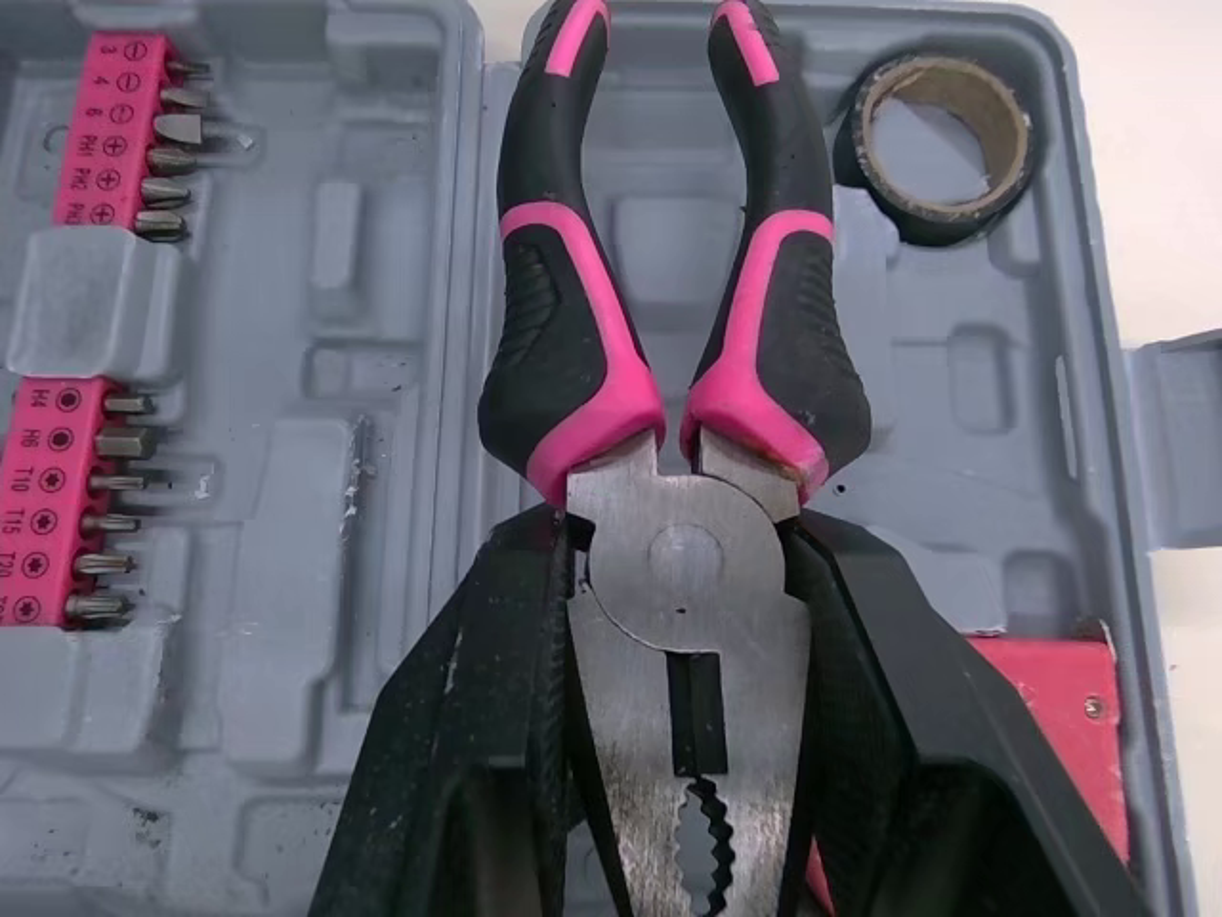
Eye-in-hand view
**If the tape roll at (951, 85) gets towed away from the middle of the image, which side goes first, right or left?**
right

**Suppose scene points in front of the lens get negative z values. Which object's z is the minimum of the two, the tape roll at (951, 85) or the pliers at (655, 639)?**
the tape roll

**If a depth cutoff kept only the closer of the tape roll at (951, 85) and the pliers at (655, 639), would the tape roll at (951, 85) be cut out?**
yes

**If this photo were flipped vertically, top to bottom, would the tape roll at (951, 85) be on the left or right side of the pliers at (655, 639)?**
right

